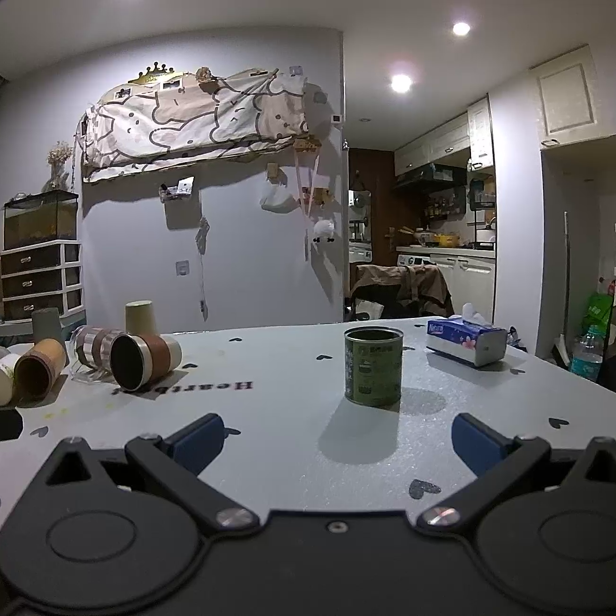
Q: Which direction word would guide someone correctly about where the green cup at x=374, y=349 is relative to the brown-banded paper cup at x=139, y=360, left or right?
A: Right.
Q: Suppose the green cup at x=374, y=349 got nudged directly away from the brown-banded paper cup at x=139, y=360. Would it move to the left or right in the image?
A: Right.
